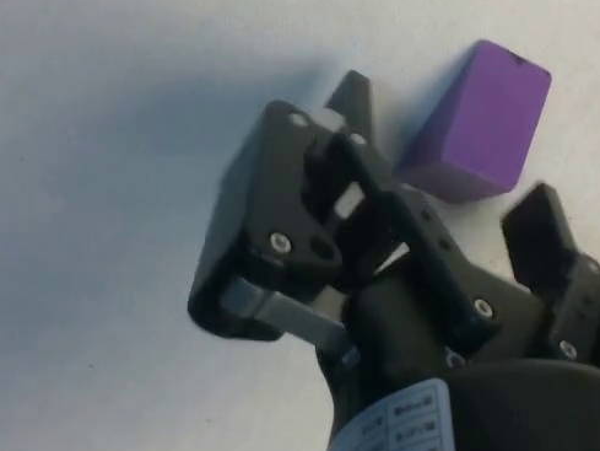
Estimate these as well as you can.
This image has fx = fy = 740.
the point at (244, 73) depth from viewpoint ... 25 cm
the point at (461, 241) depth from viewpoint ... 29 cm
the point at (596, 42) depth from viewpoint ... 24 cm
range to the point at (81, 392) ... 35 cm
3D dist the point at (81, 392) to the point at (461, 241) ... 19 cm
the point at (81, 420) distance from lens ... 36 cm
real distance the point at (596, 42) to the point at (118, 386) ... 25 cm
